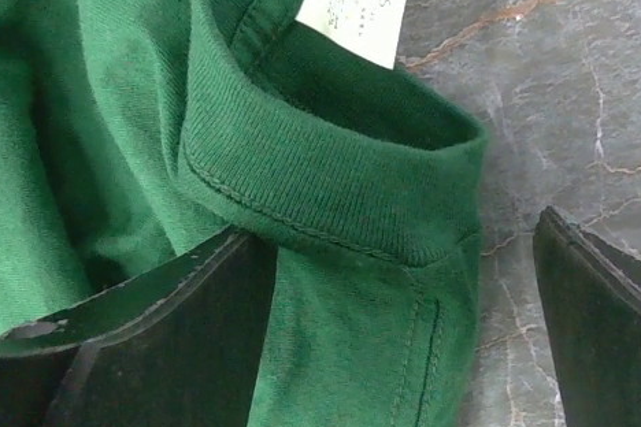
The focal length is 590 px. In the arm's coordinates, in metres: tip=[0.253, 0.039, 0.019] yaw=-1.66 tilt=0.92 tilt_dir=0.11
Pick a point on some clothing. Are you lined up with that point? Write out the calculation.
Clothing: pixel (81, 170)
Going straight down, the gripper lands at: (404, 217)
Gap right in the picture ≈ -0.089 m
Gap up in the picture ≈ 0.011 m
Picture right, in the arm's axes = (cos(yaw), sin(yaw)) = (cos(-1.66), sin(-1.66)) = (-0.089, -0.996)
Picture up, in the arm's axes = (-sin(yaw), cos(yaw)) = (0.996, -0.089)
Move = gap right × picture right + gap up × picture up = -0.089 × (-0.089, -0.996) + 0.011 × (0.996, -0.089) = (0.019, 0.088) m
New position = tip + move = (0.253, 0.039) + (0.019, 0.088) = (0.272, 0.127) m
Distance to move = √(0.019² + 0.088²) = 0.090 m
Lined up (within 0.02 m)? 0.090 ≥ 0.02, so no
